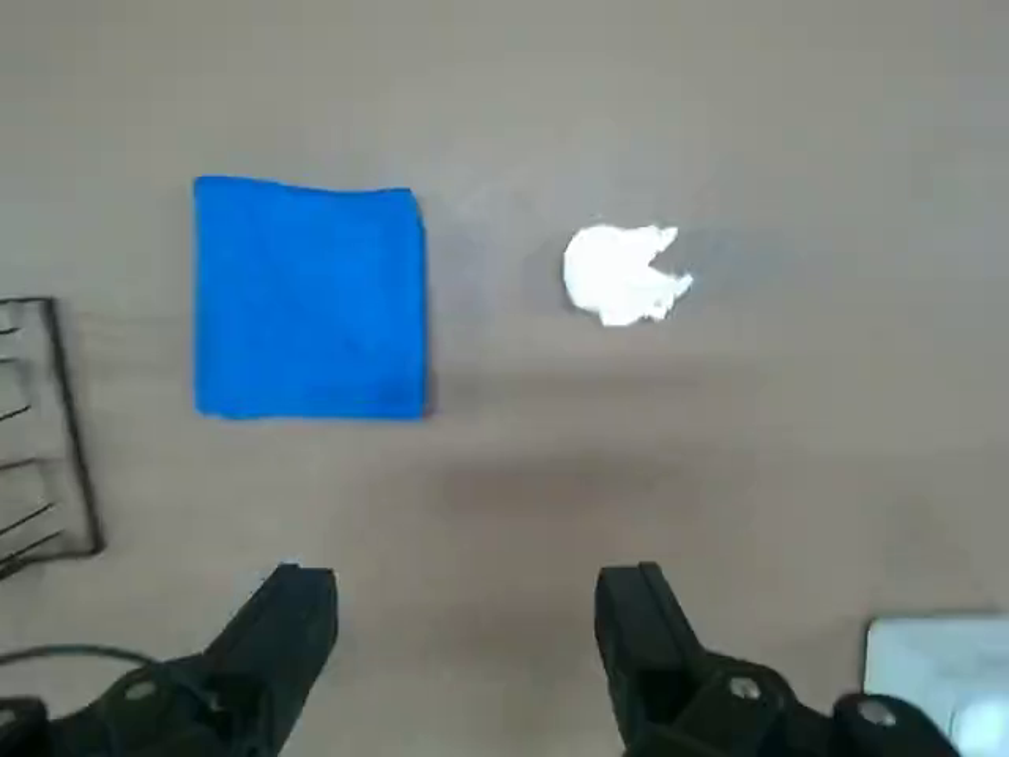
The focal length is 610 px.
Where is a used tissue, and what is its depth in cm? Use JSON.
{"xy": [626, 276], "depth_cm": 49.5}
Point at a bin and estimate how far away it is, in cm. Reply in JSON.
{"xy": [941, 671], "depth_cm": 47.9}
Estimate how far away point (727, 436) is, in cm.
52.6
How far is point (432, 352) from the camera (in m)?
0.514
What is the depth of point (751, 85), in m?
0.482
